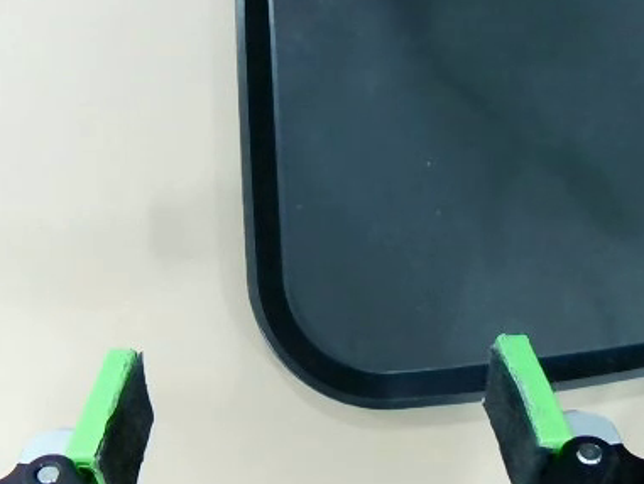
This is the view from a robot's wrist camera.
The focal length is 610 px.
The range from the camera to the surface at (48, 253) is 28 cm.
From the lens, the surface at (605, 312) is about 26 cm away.
Along the camera's viewing axis, the surface at (578, 129) is 27 cm out.
Relative to the camera, the surface at (482, 187) sits at a depth of 27 cm.
The surface at (31, 324) is at a depth of 28 cm.
In camera coordinates, the surface at (330, 417) has a depth of 27 cm.
Relative to the camera, the surface at (75, 261) sits at a depth of 28 cm.
The actual distance between the surface at (31, 324) and the surface at (48, 253) is close to 4 cm.
